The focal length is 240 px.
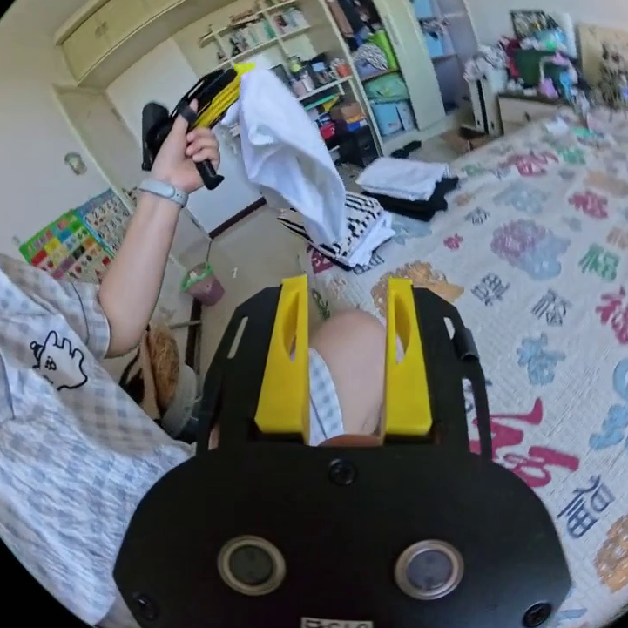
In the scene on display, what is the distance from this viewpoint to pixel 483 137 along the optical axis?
124.9cm

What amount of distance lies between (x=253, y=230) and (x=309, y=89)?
56.22 inches

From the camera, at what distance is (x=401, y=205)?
1.994 feet

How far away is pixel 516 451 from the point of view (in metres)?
0.224

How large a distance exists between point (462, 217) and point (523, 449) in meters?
0.520

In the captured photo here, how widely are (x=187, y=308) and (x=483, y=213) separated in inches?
70.47

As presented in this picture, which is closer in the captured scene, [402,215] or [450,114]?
[402,215]

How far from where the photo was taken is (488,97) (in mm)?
1015

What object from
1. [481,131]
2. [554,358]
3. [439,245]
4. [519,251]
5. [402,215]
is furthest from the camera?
[481,131]

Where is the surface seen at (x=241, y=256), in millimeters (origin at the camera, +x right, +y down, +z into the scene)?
(-655, -498, 2112)

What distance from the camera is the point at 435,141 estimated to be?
1.735 meters

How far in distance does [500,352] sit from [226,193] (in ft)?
9.448

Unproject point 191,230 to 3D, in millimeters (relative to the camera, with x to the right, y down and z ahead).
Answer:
(-1374, -871, 2433)

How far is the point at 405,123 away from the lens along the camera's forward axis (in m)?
1.776

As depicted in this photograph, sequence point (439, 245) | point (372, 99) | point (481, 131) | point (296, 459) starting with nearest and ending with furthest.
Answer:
point (296, 459) → point (439, 245) → point (481, 131) → point (372, 99)

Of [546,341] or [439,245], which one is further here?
[439,245]

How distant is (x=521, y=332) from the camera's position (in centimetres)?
30.0

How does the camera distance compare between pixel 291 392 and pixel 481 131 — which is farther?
pixel 481 131

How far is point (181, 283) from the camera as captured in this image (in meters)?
1.678

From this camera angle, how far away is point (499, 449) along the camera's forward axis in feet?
0.781

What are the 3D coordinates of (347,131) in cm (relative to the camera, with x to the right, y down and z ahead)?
(24.4, -157.4, 173.2)

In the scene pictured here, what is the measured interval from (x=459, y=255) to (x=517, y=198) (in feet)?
0.897

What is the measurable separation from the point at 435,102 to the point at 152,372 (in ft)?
9.472
